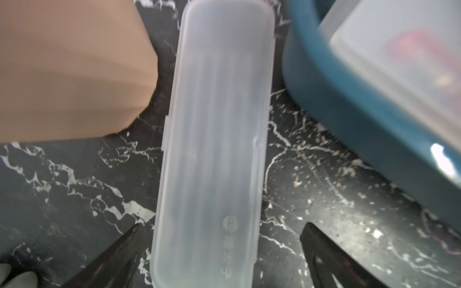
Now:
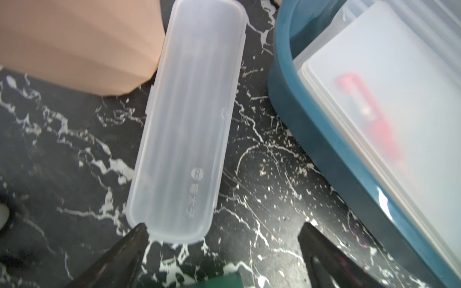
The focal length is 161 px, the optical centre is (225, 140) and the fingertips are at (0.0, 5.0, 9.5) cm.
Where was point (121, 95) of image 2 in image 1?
[121, 131]
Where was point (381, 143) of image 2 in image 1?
out of view
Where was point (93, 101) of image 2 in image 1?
[94, 144]
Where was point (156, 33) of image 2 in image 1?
[147, 56]
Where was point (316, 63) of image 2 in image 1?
[353, 30]
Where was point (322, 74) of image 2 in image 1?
[364, 43]
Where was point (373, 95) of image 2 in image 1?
[450, 52]
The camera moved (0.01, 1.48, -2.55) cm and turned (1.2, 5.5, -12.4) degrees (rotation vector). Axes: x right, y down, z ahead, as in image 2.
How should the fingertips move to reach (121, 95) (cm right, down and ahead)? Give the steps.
Match in image 1: (121, 131)
Lens distortion: small
Corrected for the turn = (121, 131) rotated by (-1.2, -5.5, 12.4) degrees = (102, 109)
Shift in x = 102 - 121 = -19 px
Pixels from centre = 102 - 225 = -123 px
Depth = (focal length * move right - pixels from centre * move ahead) / shift = (161 * 0.01 - (-123) * (-2.55)) / (-19) = (1.61 - 313.65) / (-19) = -312.04 / (-19) = 16.4 cm
Right of the camera: about -10.6 cm
Down from the camera: about -4.3 cm
Offset = (right, down, depth) - fingertips = (-10.6, -4.3, 16.4) - (0.0, 5.0, 9.5) = (-10.6, -9.3, 6.9) cm
Between the fingers? no
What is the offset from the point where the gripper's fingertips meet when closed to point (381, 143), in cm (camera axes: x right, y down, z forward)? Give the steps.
Match in image 1: out of view, so can't triangulate
Depth by eye: about 10.6 cm
Right of the camera = (x - centre x) * depth / focal length = (381 - 225) * 10.6 / 161 = 10.3 cm
Down from the camera = (y - centre y) * depth / focal length = (143 - 140) * 10.6 / 161 = 0.2 cm
Offset = (right, down, depth) - fingertips = (10.3, 0.2, 10.6) - (0.0, 5.0, 9.5) = (10.3, -4.8, 1.1) cm
Between the fingers? no
